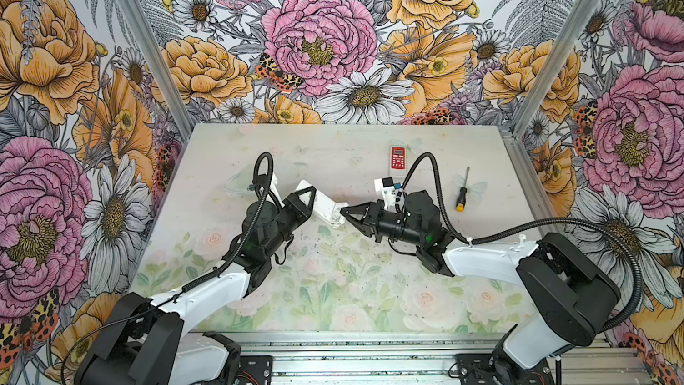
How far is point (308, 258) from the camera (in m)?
0.932
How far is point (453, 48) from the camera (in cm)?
103.5
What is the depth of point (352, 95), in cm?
116.9
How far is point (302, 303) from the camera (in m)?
0.854
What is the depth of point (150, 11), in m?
0.943
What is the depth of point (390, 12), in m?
0.954
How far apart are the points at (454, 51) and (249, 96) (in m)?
0.673
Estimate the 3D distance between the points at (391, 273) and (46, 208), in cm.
76.8
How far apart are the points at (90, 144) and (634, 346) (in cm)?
132.2
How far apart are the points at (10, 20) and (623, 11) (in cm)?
126.3
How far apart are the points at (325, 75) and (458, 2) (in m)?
0.433
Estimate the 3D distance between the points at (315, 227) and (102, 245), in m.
0.525
